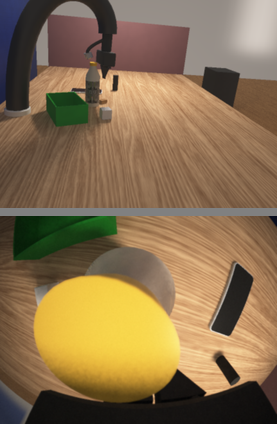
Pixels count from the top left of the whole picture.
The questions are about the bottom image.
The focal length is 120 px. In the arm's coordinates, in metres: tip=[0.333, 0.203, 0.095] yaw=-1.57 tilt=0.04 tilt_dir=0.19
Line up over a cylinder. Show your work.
Cylinder: at (227, 370)
Where the gripper would land: (144, 314)
Error right in the image ≈ 0.205 m
Error up in the image ≈ -0.123 m
Image right, in the arm's axes = (cos(yaw), sin(yaw)) = (cos(-1.57), sin(-1.57)) = (0.001, -1.000)
Image up, in the arm's axes = (-sin(yaw), cos(yaw)) = (1.000, 0.001)
Move = error right * image right + error up * image up = 0.205 * (0.001, -1.000) + (-0.123) * (1.000, 0.001) = (-0.123, -0.205) m
Target = tip + move = (0.333, 0.203) + (-0.123, -0.205) = (0.210, -0.002) m
Distance to move = sqrt((-0.123)^2 + (-0.205)^2) = 0.239 m
Lined up before the move (within 0.02 m)? 0.239 >= 0.02, so no
